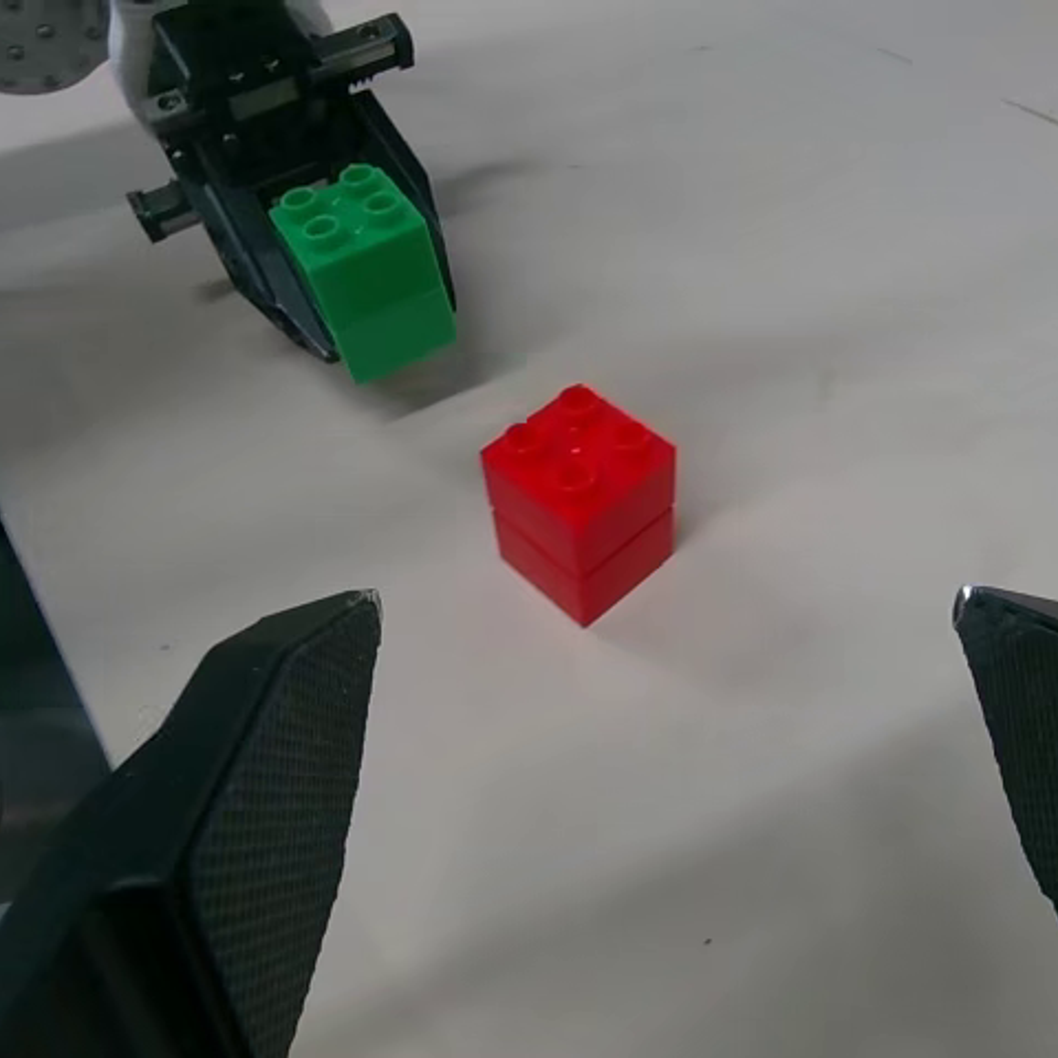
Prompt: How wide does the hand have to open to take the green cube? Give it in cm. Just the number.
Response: 3.0

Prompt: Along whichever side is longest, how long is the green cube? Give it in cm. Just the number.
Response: 4.6

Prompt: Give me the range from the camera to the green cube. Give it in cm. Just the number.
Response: 20.4

